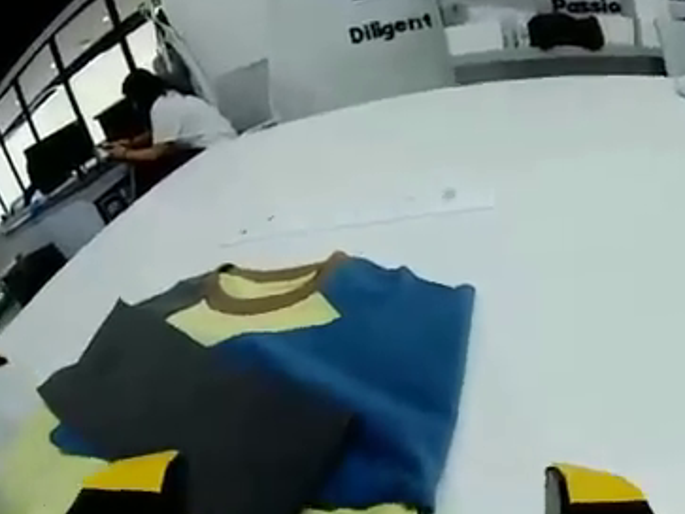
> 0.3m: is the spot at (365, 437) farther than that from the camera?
no
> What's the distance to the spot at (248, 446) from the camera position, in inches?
I'd estimate 7.5in.
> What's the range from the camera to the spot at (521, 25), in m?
It's 1.542m away.
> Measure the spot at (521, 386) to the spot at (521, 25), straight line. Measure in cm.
Best guess: 196.4cm.
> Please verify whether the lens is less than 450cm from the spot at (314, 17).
yes
